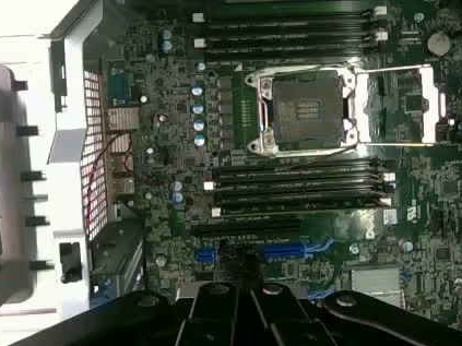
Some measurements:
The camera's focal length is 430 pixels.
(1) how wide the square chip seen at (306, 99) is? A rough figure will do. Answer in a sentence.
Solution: The breadth of the square chip seen at (306, 99) is about 2 inches.
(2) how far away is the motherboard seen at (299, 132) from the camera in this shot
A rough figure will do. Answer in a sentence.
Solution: The image puts the motherboard seen at (299, 132) at a depth of 14 inches.
